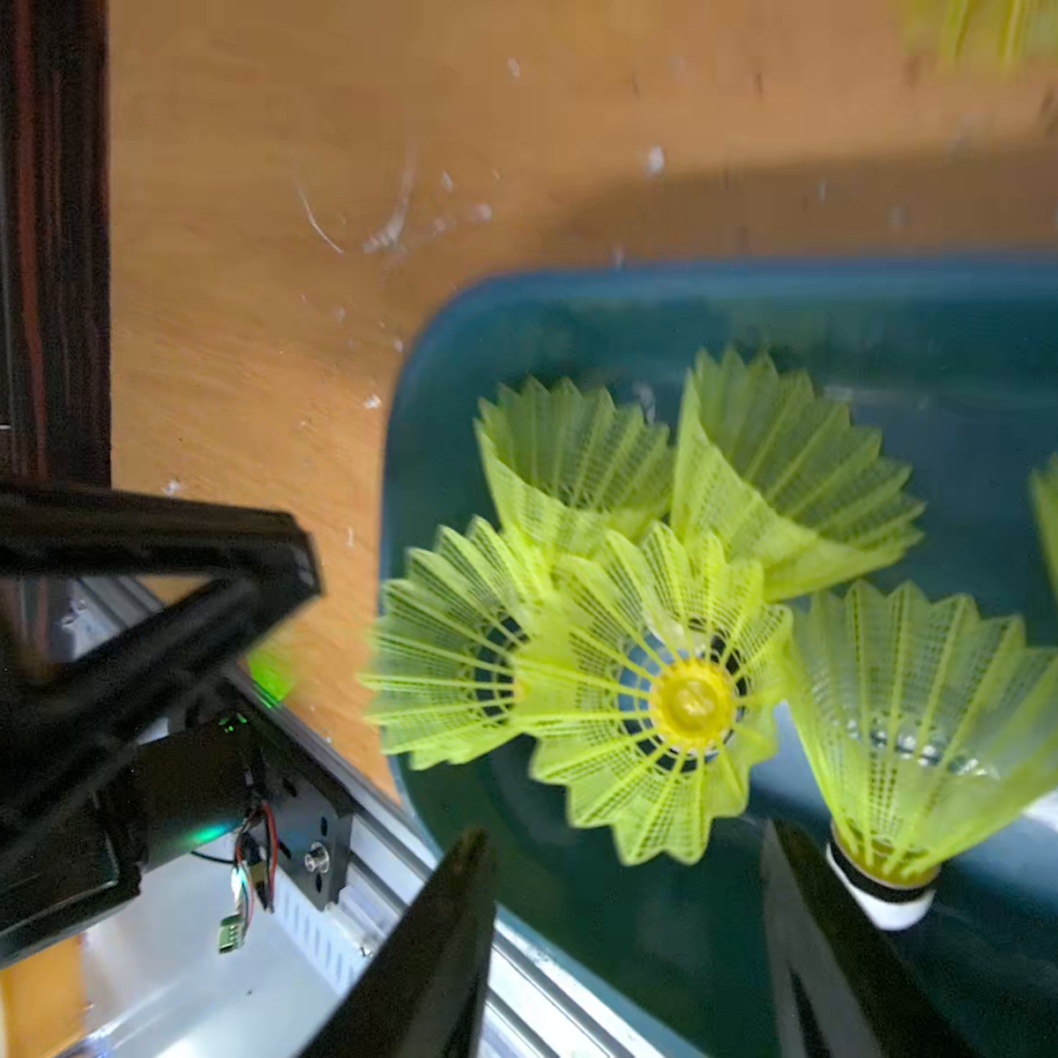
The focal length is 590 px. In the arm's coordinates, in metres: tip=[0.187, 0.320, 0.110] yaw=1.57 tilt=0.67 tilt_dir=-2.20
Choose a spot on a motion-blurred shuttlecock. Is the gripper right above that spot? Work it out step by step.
Motion-blurred shuttlecock: at (659, 666)
Spot straight below the gripper: (724, 748)
Offset right in the picture ≈ -0.018 m
Offset up in the picture ≈ 0.014 m
Picture right, in the arm's axes = (cos(yaw), sin(yaw)) = (cos(1.57), sin(1.57)) = (0.001, 1.000)
Picture up, in the arm's axes = (-sin(yaw), cos(yaw)) = (-1.000, 0.001)
Move = offset right · picture right + offset up · picture up = -0.018 · (0.001, 1.000) + 0.014 · (-1.000, 0.001) = (-0.014, -0.018) m
Goal = tip + move = (0.187, 0.320) + (-0.014, -0.018) = (0.173, 0.302) m
Distance to move = √((-0.014)² + (-0.018)²) = 0.023 m
Lined up (within 0.02 m)? 0.023 ≥ 0.02, so no
